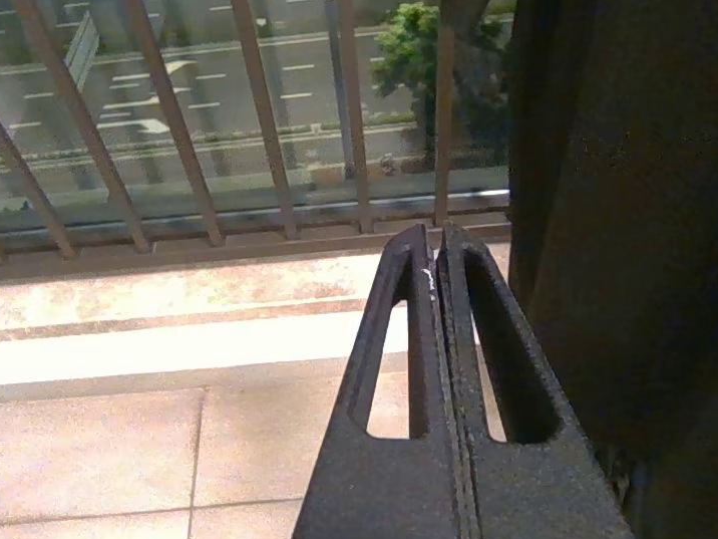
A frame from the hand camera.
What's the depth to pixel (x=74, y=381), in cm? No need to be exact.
127 cm
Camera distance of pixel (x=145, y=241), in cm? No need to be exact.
112 cm
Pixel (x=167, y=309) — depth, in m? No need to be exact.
1.09 m
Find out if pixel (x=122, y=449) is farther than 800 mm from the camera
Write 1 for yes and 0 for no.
1
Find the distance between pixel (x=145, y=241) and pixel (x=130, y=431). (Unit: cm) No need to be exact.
38 cm
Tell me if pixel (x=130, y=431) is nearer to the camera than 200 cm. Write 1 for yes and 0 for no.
1
